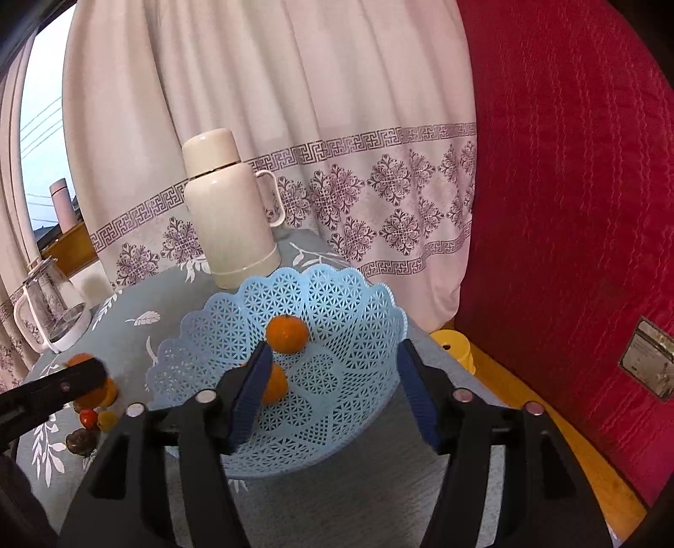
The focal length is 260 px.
(1) For the log: distance between the point at (226, 251) and the basket located at (354, 295)? I need it in centimetres.
Solution: ~23.0 cm
(2) From this vantage point, how far off is the basket located at (354, 295)? I need it in centimetres.
Solution: ~24.0 cm
(3) I'm trying to figure out if the point at (466, 143) or the point at (469, 474) is closer to the camera. Which?
Solution: the point at (469, 474)
(4) What is the distance between the camera and the point at (226, 251)? I need it in centimetres.
Solution: ~36.8 cm
(5) Estimate how far from the lens the point at (446, 281) is. I need it in centimetres.
Solution: ~94.3 cm
(6) Could you estimate how far the point at (319, 495) is from the camera? I need it in centimetres.
Solution: ~11.7 cm
(7) depth from camera for the point at (177, 380)
I need it in centimetres.
Solution: ~18.6 cm
(8) Guess how far the point at (320, 177) is from the lens. I need it in centimetres.
Solution: ~57.0 cm
